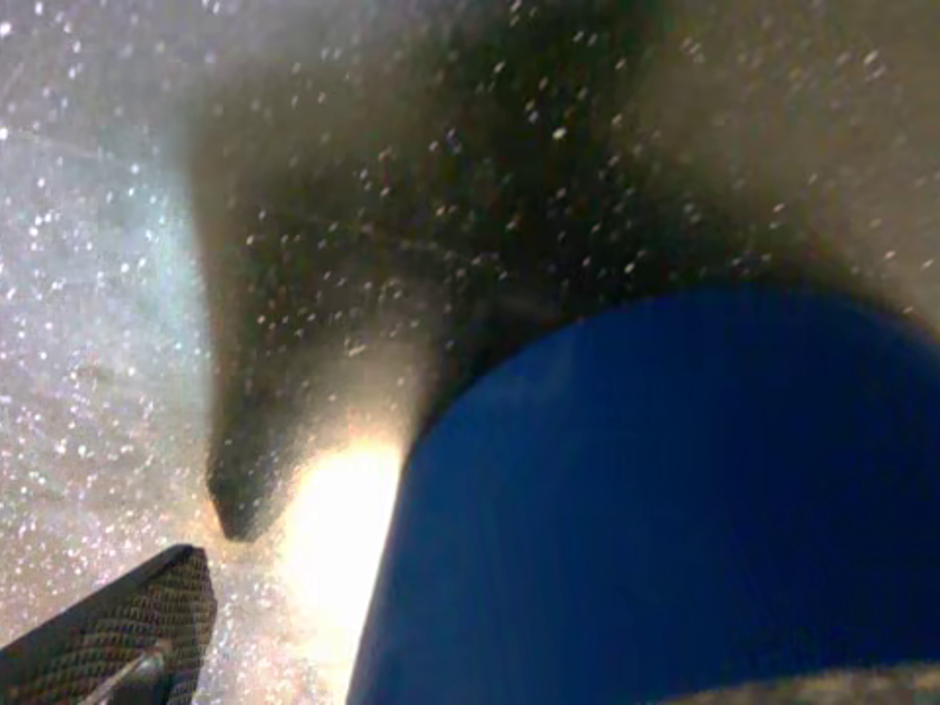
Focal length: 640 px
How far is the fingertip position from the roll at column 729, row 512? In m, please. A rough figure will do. 0.06
